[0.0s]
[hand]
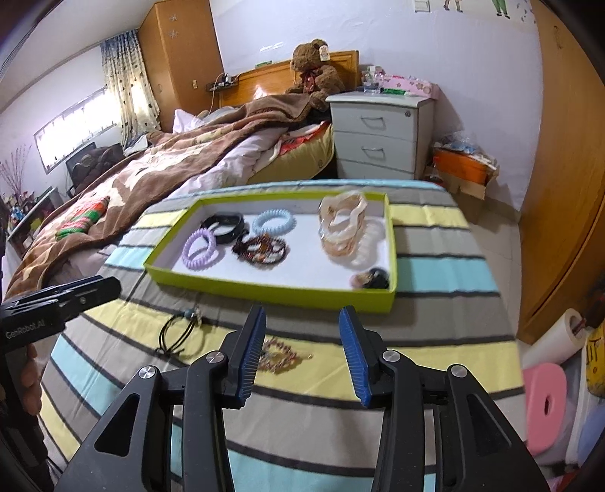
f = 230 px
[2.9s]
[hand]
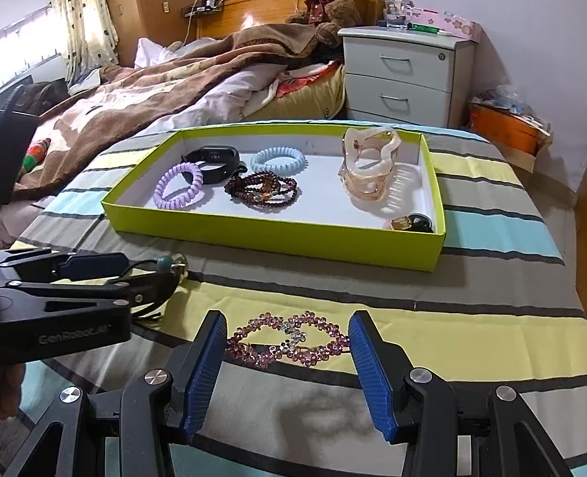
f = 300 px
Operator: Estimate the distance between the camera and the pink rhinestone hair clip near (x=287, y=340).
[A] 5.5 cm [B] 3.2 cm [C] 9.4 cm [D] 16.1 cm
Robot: D
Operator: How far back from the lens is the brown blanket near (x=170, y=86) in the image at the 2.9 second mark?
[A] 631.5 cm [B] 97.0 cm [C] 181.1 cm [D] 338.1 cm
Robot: B
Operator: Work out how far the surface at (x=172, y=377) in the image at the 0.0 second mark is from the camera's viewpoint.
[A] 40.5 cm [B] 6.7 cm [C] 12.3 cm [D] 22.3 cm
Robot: B
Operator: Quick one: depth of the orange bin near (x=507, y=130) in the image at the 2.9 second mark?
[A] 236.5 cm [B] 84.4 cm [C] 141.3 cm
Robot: B
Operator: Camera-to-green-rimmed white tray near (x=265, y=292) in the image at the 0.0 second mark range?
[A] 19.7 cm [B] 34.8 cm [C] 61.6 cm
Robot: A
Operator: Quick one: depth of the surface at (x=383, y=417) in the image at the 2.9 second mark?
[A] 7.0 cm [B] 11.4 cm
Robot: A
